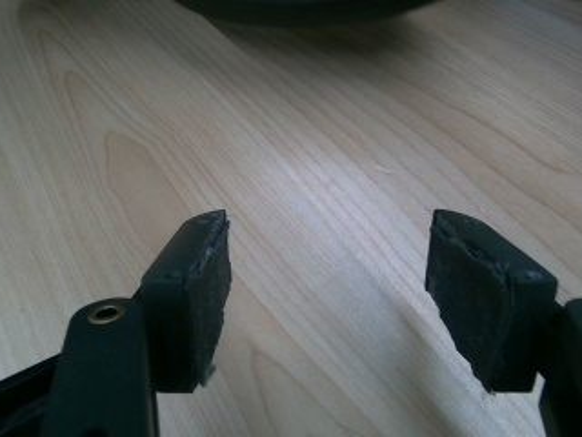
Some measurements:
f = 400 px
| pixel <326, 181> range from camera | 6 in |
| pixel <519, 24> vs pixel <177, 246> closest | Pixel <177, 246> |
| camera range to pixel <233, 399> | 5 in |
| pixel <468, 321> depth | 3 in |
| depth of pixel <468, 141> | 6 in |
